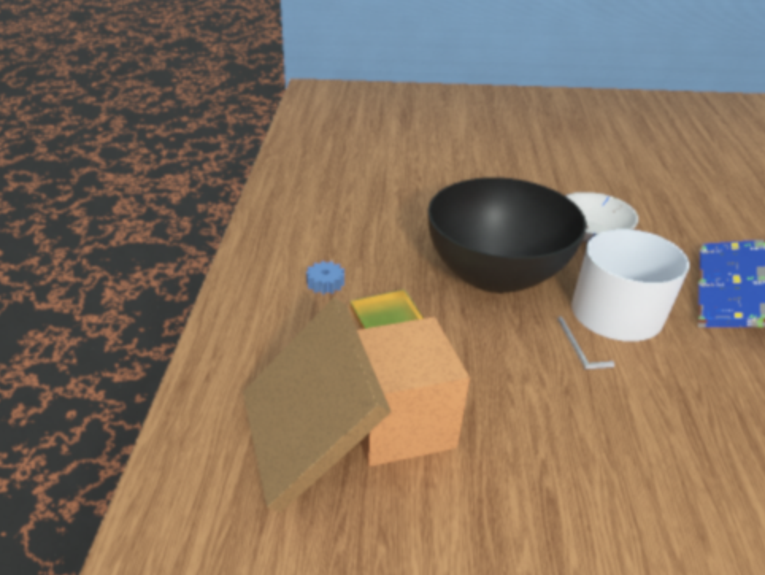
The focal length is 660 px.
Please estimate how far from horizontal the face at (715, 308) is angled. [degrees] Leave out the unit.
19
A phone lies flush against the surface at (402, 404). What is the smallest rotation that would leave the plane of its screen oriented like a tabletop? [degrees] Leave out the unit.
90
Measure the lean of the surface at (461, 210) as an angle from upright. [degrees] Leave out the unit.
24
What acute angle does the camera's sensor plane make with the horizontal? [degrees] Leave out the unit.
53
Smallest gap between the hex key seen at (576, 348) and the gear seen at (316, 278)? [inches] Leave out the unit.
10
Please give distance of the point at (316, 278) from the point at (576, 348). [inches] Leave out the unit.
12
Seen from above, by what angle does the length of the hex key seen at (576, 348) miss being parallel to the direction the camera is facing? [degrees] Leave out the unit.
11
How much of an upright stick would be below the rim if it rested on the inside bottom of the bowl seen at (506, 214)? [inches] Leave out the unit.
3
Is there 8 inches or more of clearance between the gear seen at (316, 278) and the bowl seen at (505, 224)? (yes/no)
No
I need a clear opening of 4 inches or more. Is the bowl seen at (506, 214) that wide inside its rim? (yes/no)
Yes
